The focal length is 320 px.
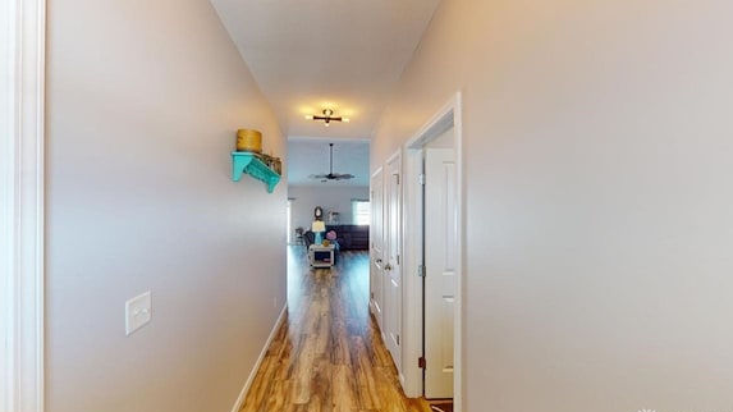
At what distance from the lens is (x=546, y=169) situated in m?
0.91

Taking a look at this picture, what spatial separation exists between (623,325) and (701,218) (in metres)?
0.27

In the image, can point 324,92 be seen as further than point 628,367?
Yes

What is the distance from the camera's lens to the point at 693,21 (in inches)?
21.9

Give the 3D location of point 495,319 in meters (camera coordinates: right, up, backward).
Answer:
(0.47, -0.41, -1.18)

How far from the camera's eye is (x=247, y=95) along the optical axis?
253cm

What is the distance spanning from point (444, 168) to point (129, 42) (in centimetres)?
199

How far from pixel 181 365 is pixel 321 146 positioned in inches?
215

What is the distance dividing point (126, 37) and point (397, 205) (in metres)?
2.21

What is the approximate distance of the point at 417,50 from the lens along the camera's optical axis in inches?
88.9

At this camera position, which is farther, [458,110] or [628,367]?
[458,110]

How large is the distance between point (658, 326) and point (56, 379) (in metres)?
1.36

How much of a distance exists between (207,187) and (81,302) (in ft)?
3.14

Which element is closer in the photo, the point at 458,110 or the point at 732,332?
the point at 732,332

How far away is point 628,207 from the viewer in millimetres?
670

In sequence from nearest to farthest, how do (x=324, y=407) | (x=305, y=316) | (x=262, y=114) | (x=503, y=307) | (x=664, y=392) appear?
(x=664, y=392)
(x=503, y=307)
(x=324, y=407)
(x=262, y=114)
(x=305, y=316)

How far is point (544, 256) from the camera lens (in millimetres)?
925

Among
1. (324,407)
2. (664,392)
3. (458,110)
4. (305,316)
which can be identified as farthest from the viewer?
(305,316)

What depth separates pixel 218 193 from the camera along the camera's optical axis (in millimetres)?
1863

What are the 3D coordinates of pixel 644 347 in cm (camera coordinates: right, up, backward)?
(54, -28, -65)

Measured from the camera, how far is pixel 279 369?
110 inches

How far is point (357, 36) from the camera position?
2.13 m

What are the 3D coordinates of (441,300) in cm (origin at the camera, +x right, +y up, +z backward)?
(57, -72, -245)
